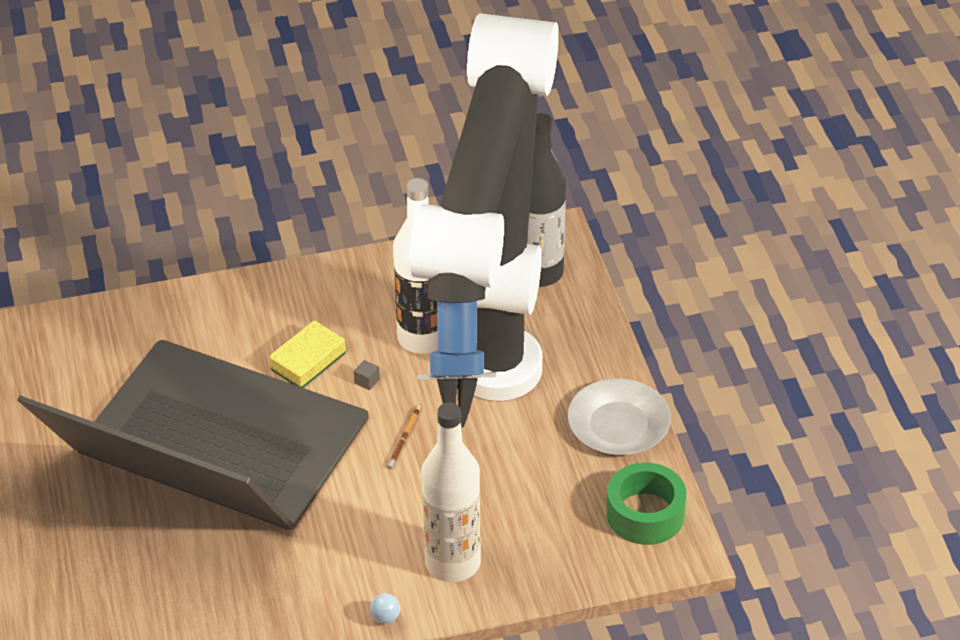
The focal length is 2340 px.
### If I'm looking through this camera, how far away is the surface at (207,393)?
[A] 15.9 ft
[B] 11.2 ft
B

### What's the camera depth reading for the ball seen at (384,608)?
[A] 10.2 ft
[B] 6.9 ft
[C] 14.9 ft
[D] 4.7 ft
A

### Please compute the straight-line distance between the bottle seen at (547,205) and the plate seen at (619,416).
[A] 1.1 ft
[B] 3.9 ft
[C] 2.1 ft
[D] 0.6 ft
A

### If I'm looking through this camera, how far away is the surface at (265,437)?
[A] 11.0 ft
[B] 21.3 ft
A

